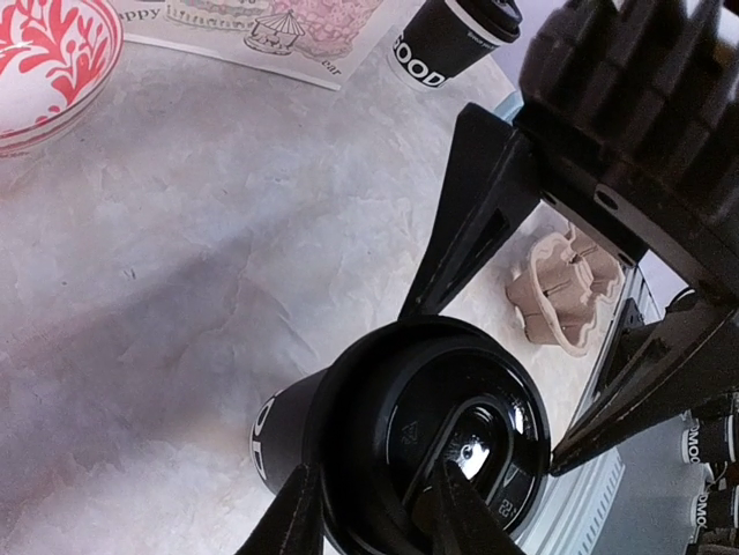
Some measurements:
Question: How far are the gripper fingertips from the cup seen at (453, 34)?
[a] 0.337 meters
[b] 0.643 meters
Answer: [a]

Question: Does the end effector need a leftward or rightward shift to align with the red-patterned bowl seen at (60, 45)?
[a] right
[b] left
Answer: [b]

Question: Forward gap along the gripper's pointing direction between gripper tips and the red-patterned bowl?
[a] 0.298 meters
[b] 0.141 meters
[c] 0.067 meters
Answer: [b]

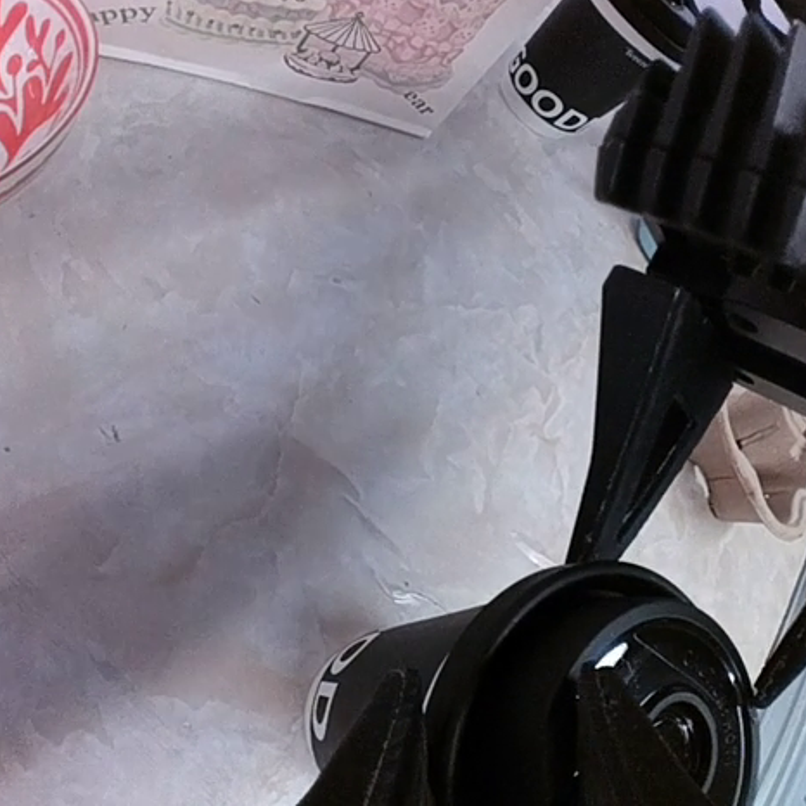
Question: How far are the gripper fingertips from the cup seen at (618, 23)?
[a] 0.157 meters
[b] 0.318 meters
Answer: [b]

Question: Does the end effector need a leftward or rightward shift to align with the red-patterned bowl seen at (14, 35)?
[a] right
[b] left
Answer: [b]

Question: Forward gap along the gripper's pointing direction between gripper tips and the red-patterned bowl?
[a] 0.122 meters
[b] 0.037 meters
[c] 0.067 meters
[d] 0.223 meters
Answer: [a]

